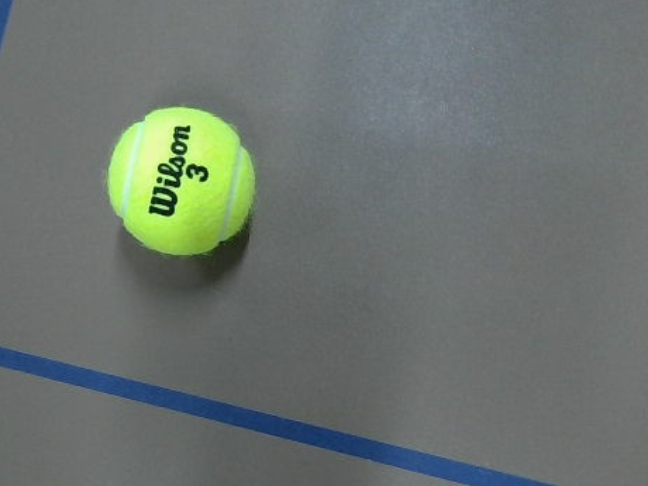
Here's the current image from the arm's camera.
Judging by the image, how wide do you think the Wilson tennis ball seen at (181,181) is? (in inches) Best guess: 2.6 inches.
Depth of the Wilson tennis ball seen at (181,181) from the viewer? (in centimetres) Roughly 28.1 centimetres from the viewpoint.
